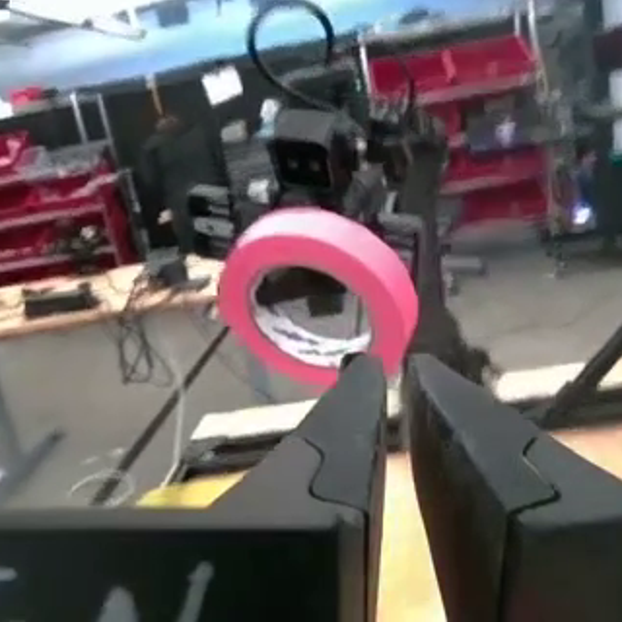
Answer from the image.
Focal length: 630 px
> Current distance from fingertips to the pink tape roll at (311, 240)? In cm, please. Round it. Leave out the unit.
23
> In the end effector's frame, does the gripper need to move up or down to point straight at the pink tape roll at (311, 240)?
down
